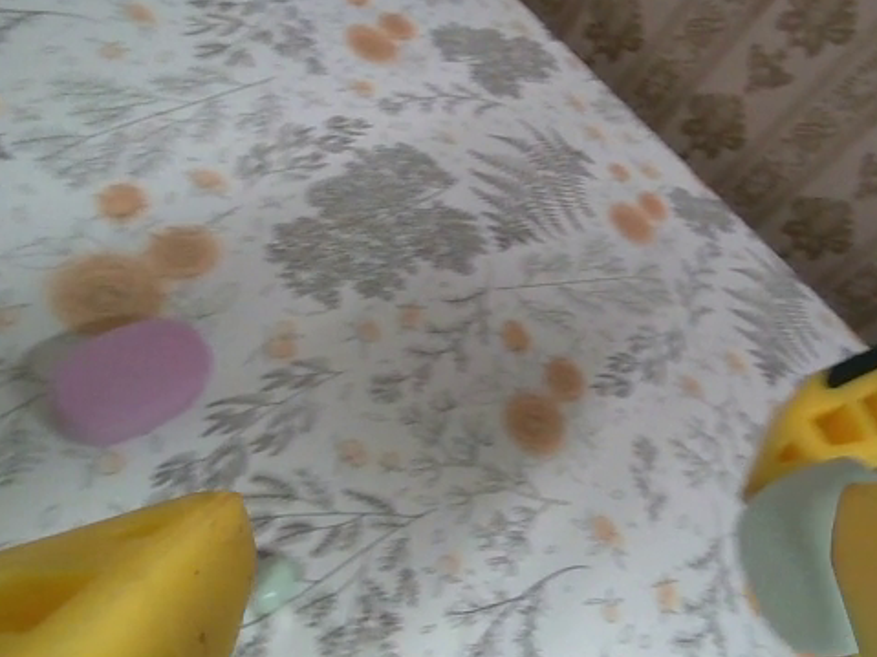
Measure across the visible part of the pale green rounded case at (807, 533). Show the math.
Actual size ≈ 4.2 cm
Edges: (789, 643), (819, 463)
Apparent size = sqrt((819 - 789)^2 + (643 - 463)^2) = 182 px
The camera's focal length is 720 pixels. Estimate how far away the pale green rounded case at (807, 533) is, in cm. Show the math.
Distance = focal length * actual size / apparent size = 720 * 4.2 / 182 = 16.6 cm
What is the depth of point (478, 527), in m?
0.343
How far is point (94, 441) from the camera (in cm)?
27.4
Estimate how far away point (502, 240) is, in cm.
47.4
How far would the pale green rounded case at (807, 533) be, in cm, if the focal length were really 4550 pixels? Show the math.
Distance = focal length * actual size / apparent size = 4550 * 4.2 / 182 = 105.0 cm
